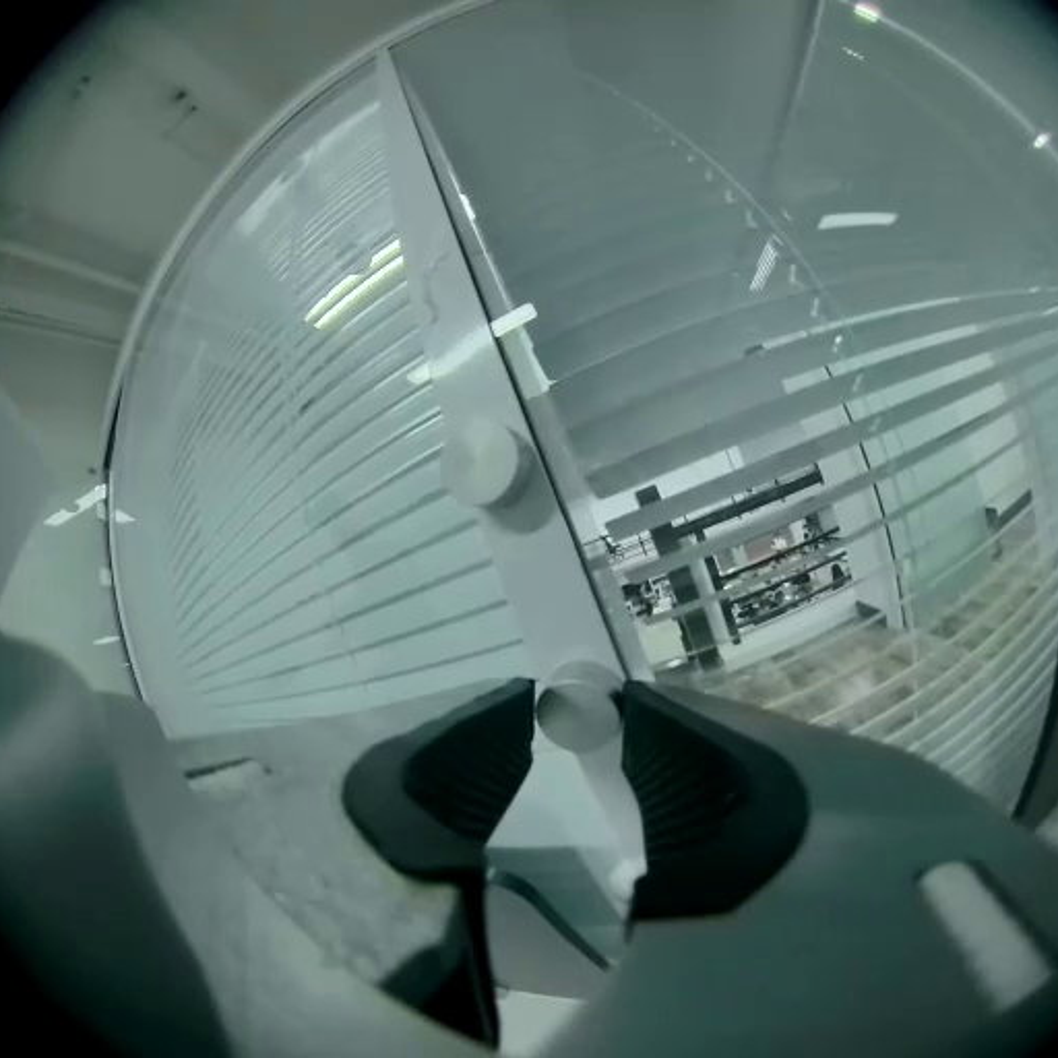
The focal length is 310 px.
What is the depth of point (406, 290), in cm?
16.6
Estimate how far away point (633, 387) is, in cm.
13.2
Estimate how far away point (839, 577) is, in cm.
11.7
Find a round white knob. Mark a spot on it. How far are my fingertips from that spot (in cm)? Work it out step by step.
Where the fingertips would meet: at (555, 672), depth: about 10.7 cm
Round white knob: at (486, 461), depth: about 9.9 cm
Ahead = object depth - fingertip depth = 9.9 - 10.7 = -0.8 cm
Right of the fingertips: about -2.2 cm
Down from the fingertips: about -7.4 cm
Total distance = sqrt(ahead^2 + right^2 + down^2) = sqrt((-0.8)^2 + (-2.2)^2 + (-7.4)^2) = 7.8 cm
